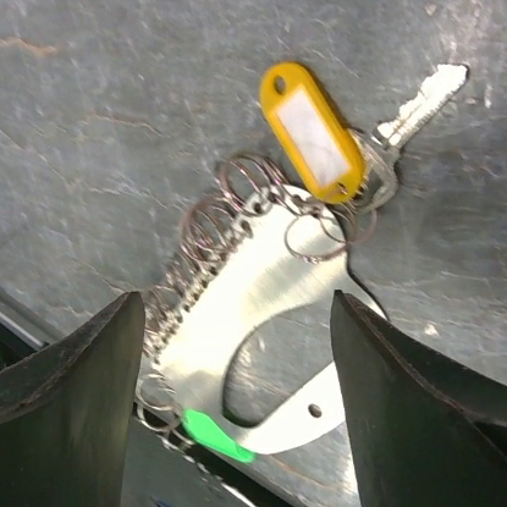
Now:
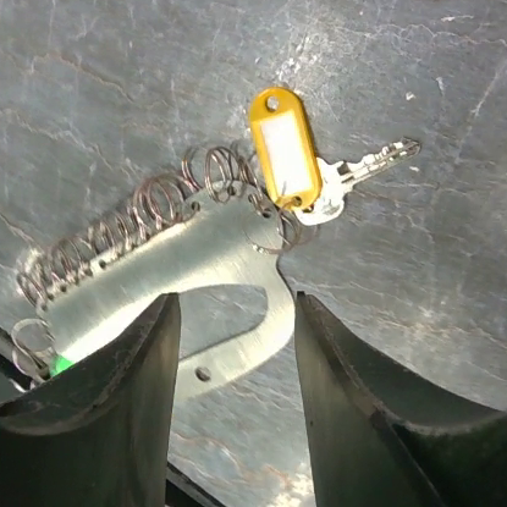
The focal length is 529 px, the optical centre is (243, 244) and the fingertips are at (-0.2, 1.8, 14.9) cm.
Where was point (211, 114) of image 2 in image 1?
[230, 120]
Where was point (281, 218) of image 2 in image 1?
[334, 213]
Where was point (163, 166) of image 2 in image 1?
[206, 191]
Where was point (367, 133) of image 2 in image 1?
[395, 78]
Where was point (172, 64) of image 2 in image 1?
[180, 81]
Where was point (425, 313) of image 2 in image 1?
out of view
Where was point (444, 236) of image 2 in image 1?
out of view
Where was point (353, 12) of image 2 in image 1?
out of view
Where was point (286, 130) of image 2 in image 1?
[303, 109]
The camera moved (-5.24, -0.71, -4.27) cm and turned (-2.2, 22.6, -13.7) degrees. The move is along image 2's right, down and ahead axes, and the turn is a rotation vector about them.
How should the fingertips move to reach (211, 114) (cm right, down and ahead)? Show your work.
In image 1: (230, 120)
Lens distortion: small
With the camera's turn undone = (230, 120) rotated by (2.2, -22.6, 13.7) degrees = (45, 61)
Parallax in x = 45 - 211 = -166 px
Pixels from centre = 45 - 243 = -198 px
Depth = (focal length * move right - pixels from centre * move ahead) / parallax = (529 * (-5.24) - (-198) * (-4.27)) / (-166) = (-2771.96 - 845.46) / (-166) = -3617.42 / (-166) = 21.8 cm
Right of the camera = (x - centre x) * depth / focal length = (211 - 243) * 21.8 / 529 = -1.3 cm
Down from the camera = (y - centre y) * depth / focal length = (114 - 244) * 21.8 / 529 = -5.4 cm
From the fingertips = (right, down, depth) - fingertips = (-1.3, -5.4, 21.8) - (-0.2, 1.8, 14.9) = (-1.1, -7.2, 6.9) cm
Would closing now pinch that exact spot? no
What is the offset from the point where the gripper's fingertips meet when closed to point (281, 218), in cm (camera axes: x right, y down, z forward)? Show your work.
In image 1: (334, 213)
Lens distortion: small
With the camera's turn undone = (334, 213) rotated by (2.2, -22.6, 13.7) degrees = (132, 190)
Parallax in x = 132 - 281 = -149 px
Pixels from centre = 132 - 243 = -111 px
Depth = (focal length * move right - pixels from centre * move ahead) / parallax = (529 * (-5.24) - (-111) * (-4.27)) / (-149) = (-2771.96 - 473.97) / (-149) = -3245.93 / (-149) = 21.8 cm
Right of the camera = (x - centre x) * depth / focal length = (281 - 243) * 21.8 / 529 = 1.6 cm
Down from the camera = (y - centre y) * depth / focal length = (218 - 244) * 21.8 / 529 = -1.1 cm
From the fingertips = (right, down, depth) - fingertips = (1.6, -1.1, 21.8) - (-0.2, 1.8, 14.9) = (1.8, -2.9, 6.9) cm
Would closing now pinch that exact spot? no
